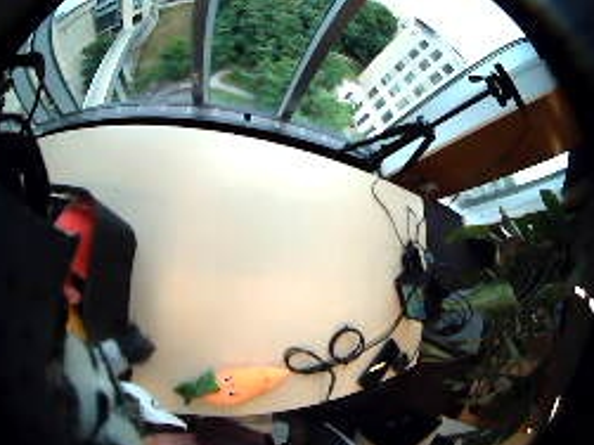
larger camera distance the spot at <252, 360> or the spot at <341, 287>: The spot at <341, 287>.
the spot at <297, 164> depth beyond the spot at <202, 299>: 0.125 m.
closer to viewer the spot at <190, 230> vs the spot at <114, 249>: The spot at <114, 249>.
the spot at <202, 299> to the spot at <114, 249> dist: 0.164 m.
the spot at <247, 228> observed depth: 0.319 m.
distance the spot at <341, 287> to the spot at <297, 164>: 0.287 m.
